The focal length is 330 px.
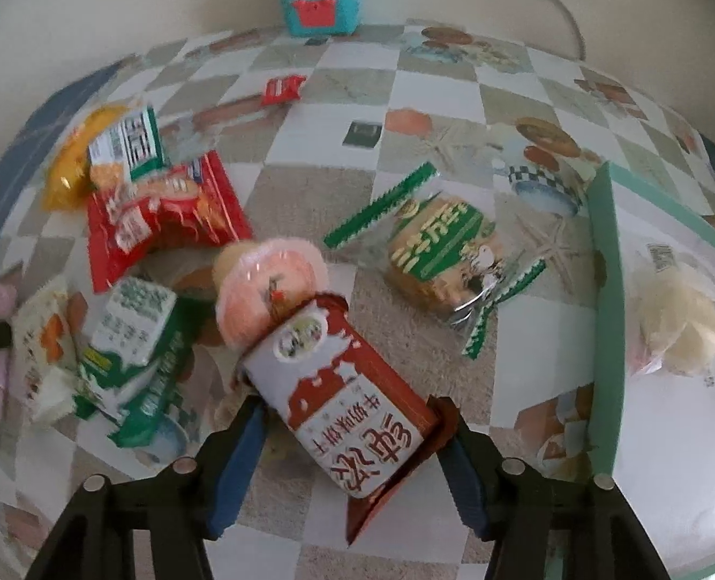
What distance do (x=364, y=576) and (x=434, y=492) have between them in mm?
46

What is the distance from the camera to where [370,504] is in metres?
0.086

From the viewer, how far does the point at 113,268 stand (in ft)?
0.402

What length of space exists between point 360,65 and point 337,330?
0.769 ft

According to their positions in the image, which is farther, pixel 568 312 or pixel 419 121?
pixel 419 121

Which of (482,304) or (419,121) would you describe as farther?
(419,121)

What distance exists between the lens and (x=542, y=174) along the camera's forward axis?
0.173 meters

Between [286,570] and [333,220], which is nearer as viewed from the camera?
[286,570]

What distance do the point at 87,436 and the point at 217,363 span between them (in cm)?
9.1

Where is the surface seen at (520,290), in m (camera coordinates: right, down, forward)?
(0.073, -0.001, 0.135)

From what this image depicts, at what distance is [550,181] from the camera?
0.171 m

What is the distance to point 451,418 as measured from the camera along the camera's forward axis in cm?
9.2

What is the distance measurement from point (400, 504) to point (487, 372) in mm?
64

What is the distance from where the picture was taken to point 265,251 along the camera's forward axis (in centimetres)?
10.7

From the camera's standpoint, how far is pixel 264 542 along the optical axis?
0.100m

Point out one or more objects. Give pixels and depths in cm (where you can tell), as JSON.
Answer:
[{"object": "peach jelly cup", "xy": [266, 290], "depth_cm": 10.8}, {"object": "green-rimmed white tray", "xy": [607, 312], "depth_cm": 12.2}, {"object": "pale bun", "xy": [677, 323]}]

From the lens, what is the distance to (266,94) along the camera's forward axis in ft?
0.626

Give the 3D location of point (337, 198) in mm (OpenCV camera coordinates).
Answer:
(-10, -47, 165)
